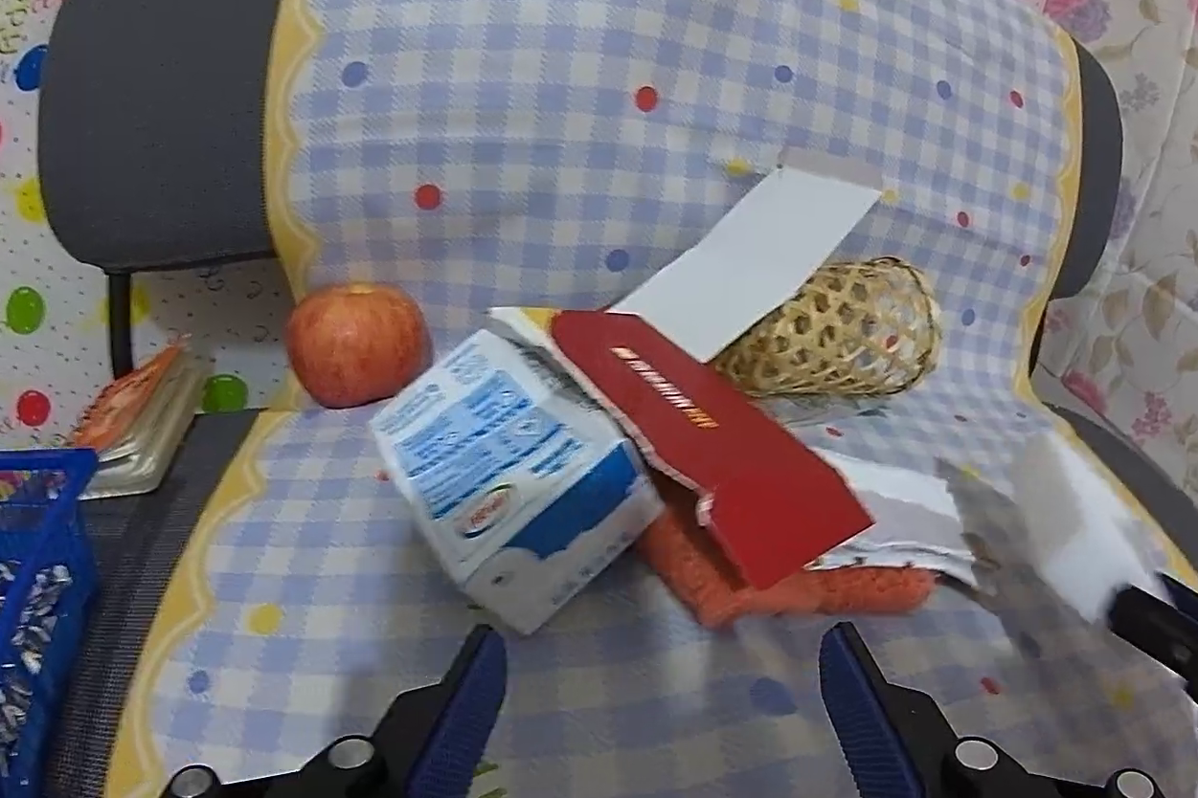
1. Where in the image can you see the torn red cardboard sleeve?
724,448
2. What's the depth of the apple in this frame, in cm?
26.5 cm.
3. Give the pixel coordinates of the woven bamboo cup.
839,328
